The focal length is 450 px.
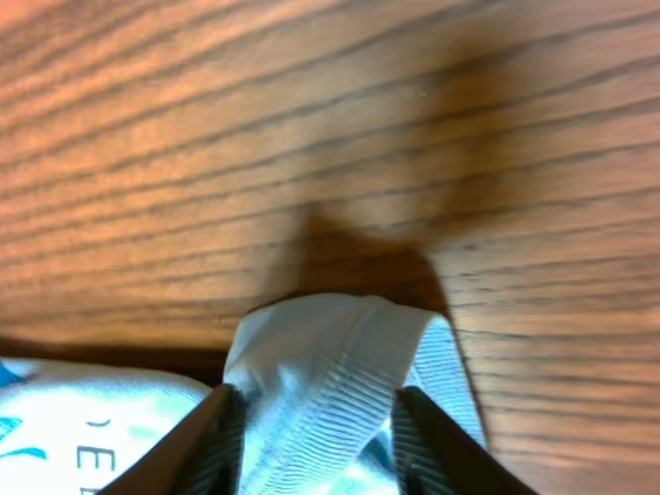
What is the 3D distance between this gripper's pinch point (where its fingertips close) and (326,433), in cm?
0.7

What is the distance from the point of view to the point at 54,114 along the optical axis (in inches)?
4.84

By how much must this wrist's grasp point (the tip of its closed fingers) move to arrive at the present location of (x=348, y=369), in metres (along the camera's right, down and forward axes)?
(0.007, -0.007, 0.005)

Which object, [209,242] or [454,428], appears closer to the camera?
[454,428]

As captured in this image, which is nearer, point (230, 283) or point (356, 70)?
point (356, 70)

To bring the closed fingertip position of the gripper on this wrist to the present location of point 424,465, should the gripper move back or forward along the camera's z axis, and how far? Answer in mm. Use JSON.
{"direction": "back", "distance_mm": 23}

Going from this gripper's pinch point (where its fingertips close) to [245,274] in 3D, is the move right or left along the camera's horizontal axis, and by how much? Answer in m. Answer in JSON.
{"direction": "left", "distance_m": 0.022}

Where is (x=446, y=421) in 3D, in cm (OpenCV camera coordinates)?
(1.9, 2.9, 7.5)

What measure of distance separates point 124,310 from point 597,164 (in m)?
0.143

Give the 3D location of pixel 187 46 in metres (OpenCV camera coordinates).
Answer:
(-0.035, -0.050, 0.109)

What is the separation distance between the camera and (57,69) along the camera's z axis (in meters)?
0.117

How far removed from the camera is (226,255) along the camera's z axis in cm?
13.1

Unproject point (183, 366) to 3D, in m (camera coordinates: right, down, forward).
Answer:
(-0.050, 0.041, 0.152)

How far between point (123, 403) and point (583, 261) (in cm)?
13.8

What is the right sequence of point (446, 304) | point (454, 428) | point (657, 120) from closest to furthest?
point (454, 428) → point (657, 120) → point (446, 304)

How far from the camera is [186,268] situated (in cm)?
13.5

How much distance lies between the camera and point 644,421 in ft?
0.416

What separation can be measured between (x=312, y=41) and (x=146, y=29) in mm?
43

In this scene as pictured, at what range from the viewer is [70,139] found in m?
0.125

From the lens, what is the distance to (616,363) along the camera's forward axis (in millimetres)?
121

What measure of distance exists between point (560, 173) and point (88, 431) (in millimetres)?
157

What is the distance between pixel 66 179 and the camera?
131 mm

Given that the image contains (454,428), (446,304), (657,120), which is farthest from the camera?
(446,304)

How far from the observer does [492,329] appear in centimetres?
12.4

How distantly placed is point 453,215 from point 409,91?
32mm

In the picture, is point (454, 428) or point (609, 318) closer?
point (454, 428)

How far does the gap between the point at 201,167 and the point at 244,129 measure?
0.055ft
